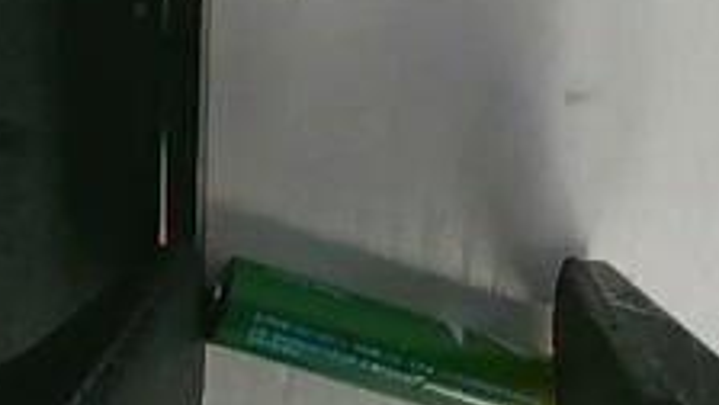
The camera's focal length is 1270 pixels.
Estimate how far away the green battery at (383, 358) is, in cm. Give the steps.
Actual size: about 1.0 cm
Edges: (374, 391), (400, 305)
Apparent size = sqrt((400 - 374)^2 + (391 - 305)^2) = 90 px
Distance = focal length * actual size / apparent size = 1270 * 1.0 / 90 = 14.1 cm
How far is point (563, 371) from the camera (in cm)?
14.4
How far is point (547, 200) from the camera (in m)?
0.147
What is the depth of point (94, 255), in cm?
14.6
